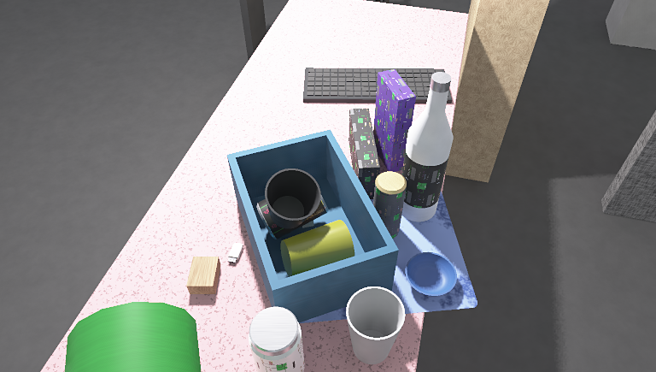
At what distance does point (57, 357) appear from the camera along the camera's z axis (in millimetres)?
768

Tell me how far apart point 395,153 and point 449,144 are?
0.190 meters

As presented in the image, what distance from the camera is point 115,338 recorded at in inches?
14.37

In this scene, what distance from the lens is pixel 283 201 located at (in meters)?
0.843

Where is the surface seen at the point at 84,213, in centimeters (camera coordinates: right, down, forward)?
(-90.7, 10.2, 186.3)

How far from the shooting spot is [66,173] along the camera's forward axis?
2007 mm

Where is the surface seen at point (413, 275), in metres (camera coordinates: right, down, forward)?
(0.149, 0.156, 0.853)

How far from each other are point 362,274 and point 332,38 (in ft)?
2.739

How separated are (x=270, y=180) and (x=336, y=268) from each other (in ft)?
0.559

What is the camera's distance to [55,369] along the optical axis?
755 millimetres

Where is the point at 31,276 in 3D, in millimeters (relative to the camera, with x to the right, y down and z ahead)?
(-993, 303, 1676)

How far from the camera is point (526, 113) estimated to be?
2.248m

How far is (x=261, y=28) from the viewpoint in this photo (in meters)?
2.330

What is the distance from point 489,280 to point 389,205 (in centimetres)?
96.5

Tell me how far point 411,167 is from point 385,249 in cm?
17.3

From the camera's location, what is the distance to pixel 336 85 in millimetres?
1215

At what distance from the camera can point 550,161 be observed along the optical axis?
6.672 feet

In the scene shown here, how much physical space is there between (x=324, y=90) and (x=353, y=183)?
1.390 feet

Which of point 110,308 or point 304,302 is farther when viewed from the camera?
point 304,302
